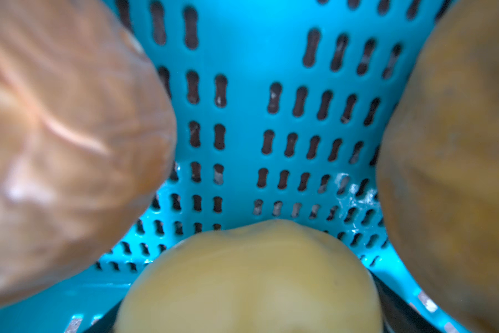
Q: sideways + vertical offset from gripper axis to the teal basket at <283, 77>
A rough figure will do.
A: The offset is 7 millimetres to the right and 85 millimetres up.
